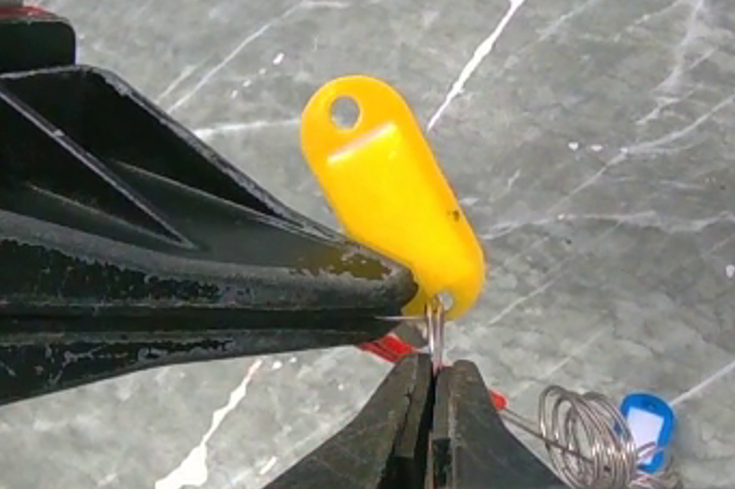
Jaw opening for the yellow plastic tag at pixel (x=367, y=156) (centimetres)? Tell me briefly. The yellow plastic tag at pixel (x=367, y=156): about 2.0 centimeters.
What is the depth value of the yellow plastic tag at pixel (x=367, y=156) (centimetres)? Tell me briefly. Depth: 15.1 centimeters.
